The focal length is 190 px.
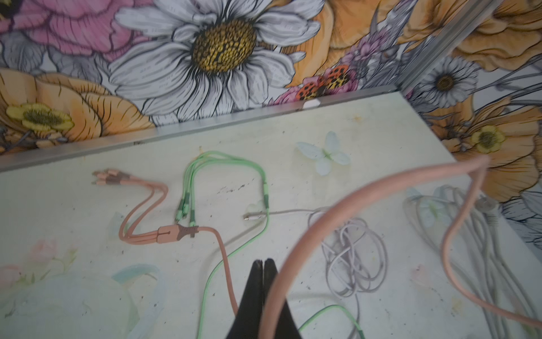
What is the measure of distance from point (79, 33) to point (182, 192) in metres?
0.22

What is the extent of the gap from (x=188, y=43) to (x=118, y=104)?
153mm

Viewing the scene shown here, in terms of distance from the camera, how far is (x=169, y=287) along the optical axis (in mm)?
254

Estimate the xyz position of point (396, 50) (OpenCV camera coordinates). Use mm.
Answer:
(334, -264, 478)

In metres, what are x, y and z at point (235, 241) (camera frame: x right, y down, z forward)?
(-0.045, 0.113, 0.294)

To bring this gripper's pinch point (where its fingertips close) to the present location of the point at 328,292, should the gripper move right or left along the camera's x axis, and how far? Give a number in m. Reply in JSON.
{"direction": "right", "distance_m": 0.098}

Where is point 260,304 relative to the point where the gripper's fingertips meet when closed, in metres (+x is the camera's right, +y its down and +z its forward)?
(0.000, -0.005, -0.027)

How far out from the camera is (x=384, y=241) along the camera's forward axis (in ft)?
1.12

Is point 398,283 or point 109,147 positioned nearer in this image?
point 398,283

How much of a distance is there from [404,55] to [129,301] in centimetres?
74.2

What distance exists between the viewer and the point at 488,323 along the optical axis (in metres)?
0.31

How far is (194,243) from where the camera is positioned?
0.28 m

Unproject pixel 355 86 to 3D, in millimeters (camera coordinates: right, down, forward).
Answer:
(260, -204, 541)

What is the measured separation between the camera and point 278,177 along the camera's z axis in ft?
1.18

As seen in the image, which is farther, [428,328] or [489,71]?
[489,71]

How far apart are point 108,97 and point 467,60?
0.78 meters

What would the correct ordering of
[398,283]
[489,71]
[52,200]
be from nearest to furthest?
[52,200] → [398,283] → [489,71]

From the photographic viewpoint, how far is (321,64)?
41.5 centimetres

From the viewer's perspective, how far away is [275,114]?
0.43 meters

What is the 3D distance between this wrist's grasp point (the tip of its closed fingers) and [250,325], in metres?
0.04

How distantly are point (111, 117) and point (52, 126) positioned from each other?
81mm

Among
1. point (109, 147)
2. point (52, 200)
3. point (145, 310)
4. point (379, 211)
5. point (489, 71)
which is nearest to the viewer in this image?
point (145, 310)

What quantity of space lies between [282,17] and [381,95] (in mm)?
385

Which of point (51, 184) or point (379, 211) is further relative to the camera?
point (379, 211)

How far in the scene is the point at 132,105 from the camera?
12.67 inches

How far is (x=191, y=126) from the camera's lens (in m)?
0.39

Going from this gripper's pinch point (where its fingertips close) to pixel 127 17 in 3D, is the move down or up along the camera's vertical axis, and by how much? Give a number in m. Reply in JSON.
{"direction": "up", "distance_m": 0.212}
